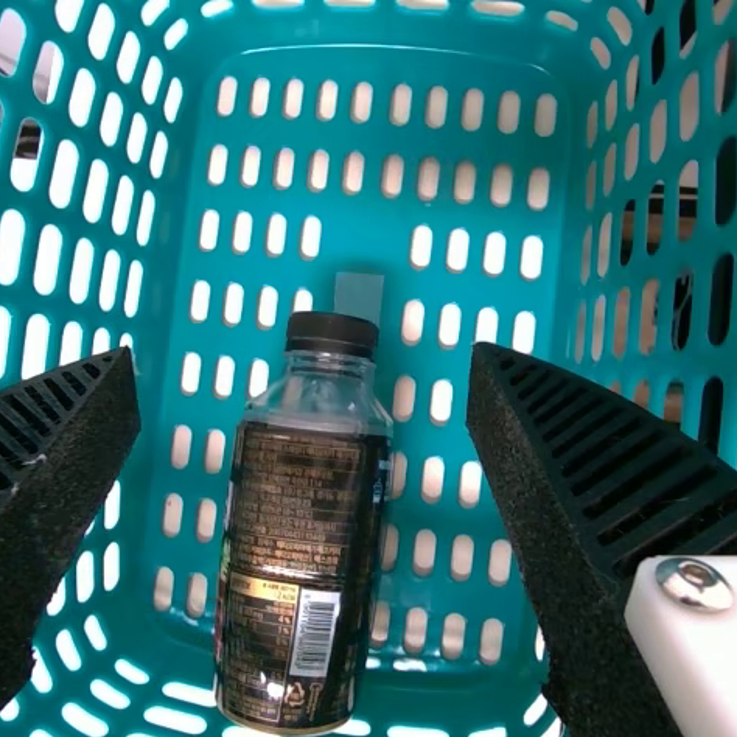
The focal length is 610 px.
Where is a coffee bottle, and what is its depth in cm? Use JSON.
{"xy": [302, 576], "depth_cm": 22.7}
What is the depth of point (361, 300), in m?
0.299
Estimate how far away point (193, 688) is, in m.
0.275
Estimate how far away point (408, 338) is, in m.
0.300
